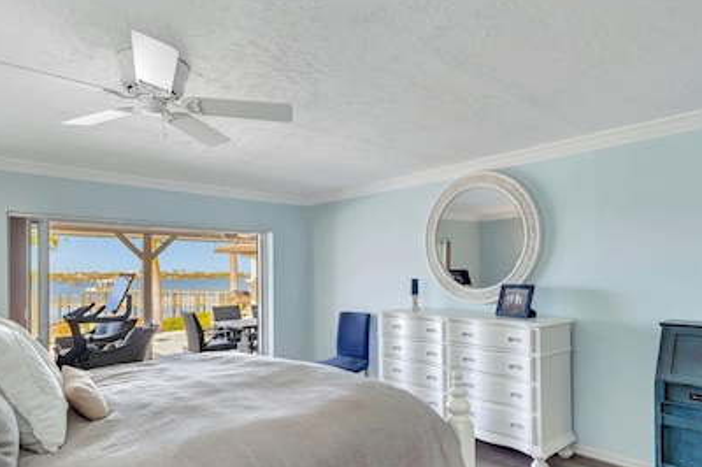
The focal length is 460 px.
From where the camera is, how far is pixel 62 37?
198 cm

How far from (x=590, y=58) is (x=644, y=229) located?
1.53m

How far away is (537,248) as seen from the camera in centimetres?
367

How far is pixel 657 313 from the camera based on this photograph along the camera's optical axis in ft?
10.0

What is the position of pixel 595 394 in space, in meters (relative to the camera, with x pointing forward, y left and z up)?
(3.28, -1.81, -1.20)

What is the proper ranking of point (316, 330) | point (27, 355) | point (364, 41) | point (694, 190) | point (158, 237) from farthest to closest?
point (158, 237) → point (316, 330) → point (694, 190) → point (364, 41) → point (27, 355)

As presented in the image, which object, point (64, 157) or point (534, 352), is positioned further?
point (64, 157)

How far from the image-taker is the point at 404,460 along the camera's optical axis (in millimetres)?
1717

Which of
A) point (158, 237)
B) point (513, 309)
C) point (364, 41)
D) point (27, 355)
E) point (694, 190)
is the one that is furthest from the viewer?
point (158, 237)

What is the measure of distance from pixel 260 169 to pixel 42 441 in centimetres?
322

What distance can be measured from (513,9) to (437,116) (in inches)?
45.7

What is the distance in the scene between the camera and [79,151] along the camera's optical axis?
3.68m

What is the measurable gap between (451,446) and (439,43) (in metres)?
1.76

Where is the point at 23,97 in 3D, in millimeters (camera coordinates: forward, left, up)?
(2598, 1784, 729)

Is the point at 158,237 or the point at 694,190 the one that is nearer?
the point at 694,190

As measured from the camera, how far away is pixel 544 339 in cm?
317

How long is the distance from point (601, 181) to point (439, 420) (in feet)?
7.76

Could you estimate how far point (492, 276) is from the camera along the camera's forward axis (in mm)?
3953

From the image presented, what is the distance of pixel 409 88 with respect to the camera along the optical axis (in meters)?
2.55

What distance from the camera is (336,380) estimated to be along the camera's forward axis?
218 cm

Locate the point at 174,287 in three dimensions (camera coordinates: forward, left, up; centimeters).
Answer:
(734, 282, -89)

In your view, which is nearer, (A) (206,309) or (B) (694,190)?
(B) (694,190)

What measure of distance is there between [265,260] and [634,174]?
3.94 m
